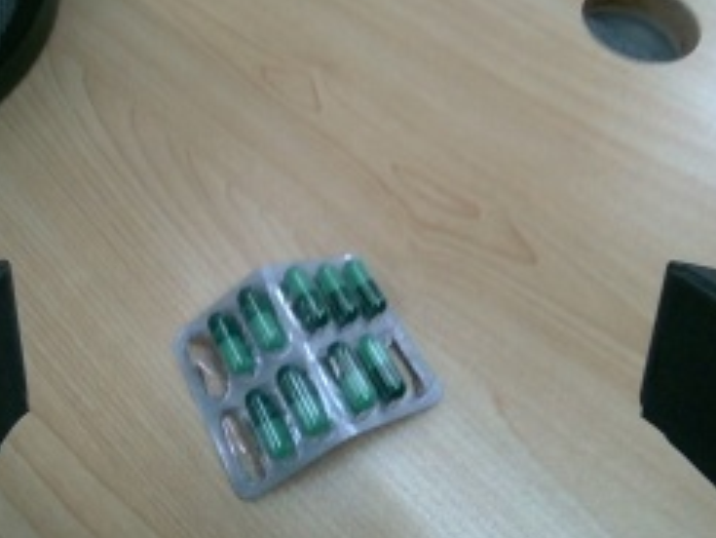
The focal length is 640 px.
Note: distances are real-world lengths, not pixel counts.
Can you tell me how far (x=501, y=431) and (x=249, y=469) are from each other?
78mm

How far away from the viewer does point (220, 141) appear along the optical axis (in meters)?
0.24

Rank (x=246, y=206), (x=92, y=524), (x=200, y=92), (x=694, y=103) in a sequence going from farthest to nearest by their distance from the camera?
(x=694, y=103)
(x=200, y=92)
(x=246, y=206)
(x=92, y=524)

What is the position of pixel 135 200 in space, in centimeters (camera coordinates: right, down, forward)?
(-8.2, -2.5, 22.5)

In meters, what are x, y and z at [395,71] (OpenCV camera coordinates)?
(0.015, -0.082, 0.264)

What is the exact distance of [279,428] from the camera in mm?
178

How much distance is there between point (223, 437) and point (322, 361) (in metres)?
0.04

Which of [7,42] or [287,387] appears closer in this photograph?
[287,387]

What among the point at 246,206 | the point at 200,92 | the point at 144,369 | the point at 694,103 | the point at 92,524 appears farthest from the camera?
the point at 694,103

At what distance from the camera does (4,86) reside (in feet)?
0.77

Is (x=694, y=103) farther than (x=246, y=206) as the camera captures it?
Yes

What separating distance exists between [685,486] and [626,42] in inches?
7.39

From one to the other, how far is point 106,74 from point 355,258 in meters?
0.13

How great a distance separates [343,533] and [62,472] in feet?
0.28

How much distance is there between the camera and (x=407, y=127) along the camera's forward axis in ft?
0.83

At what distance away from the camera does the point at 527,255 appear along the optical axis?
23.3cm

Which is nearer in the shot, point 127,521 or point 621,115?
point 127,521

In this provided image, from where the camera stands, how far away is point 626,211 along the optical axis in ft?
0.81

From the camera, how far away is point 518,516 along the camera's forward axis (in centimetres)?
19.5

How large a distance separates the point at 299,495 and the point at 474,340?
76 mm

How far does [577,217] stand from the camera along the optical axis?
243 mm

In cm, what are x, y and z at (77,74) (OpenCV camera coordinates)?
(-11.6, -8.0, 24.7)

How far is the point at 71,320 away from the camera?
20.3 cm
